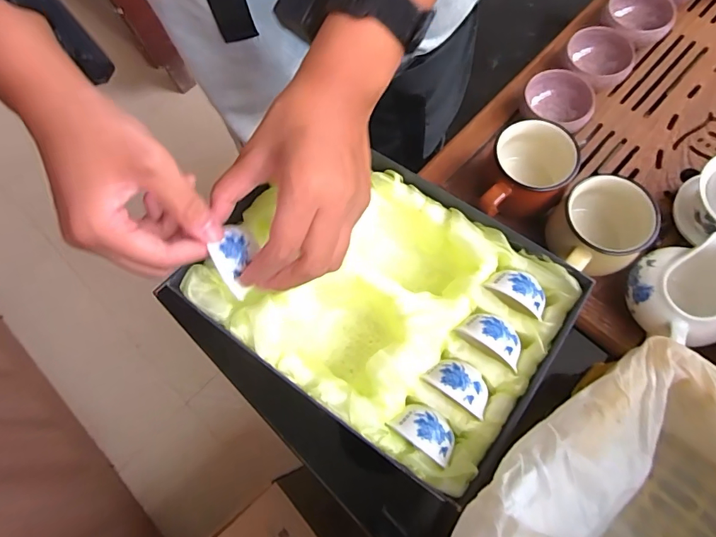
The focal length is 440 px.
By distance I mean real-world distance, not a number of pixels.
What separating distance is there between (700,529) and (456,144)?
367mm

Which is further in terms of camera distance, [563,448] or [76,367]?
[76,367]

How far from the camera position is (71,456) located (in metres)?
0.821

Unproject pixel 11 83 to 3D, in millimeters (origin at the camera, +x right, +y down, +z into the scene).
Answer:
(-183, -98, 233)

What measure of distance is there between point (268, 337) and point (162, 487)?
75.1 centimetres

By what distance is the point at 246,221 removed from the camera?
35.0cm

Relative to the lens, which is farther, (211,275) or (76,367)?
(76,367)

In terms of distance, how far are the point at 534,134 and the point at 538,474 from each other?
294mm

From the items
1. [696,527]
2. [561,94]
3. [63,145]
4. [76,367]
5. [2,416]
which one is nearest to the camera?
[63,145]

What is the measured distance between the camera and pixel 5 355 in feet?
2.949

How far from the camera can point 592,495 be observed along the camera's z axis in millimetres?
239

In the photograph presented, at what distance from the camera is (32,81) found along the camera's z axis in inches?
9.11

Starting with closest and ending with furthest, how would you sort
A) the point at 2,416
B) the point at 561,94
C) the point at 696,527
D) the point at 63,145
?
the point at 63,145 < the point at 696,527 < the point at 561,94 < the point at 2,416

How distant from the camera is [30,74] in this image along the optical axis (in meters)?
0.230

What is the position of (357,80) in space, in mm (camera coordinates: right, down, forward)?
(0, -112, 264)

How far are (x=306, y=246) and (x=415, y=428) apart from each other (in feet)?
0.453

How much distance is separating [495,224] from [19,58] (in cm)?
30.5

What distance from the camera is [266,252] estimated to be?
25.0 centimetres

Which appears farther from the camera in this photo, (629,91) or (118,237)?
(629,91)

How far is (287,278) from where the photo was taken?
26.8 cm

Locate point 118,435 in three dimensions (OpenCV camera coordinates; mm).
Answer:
(-507, 354, 932)

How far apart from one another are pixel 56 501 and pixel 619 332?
837 mm

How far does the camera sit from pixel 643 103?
17.41 inches
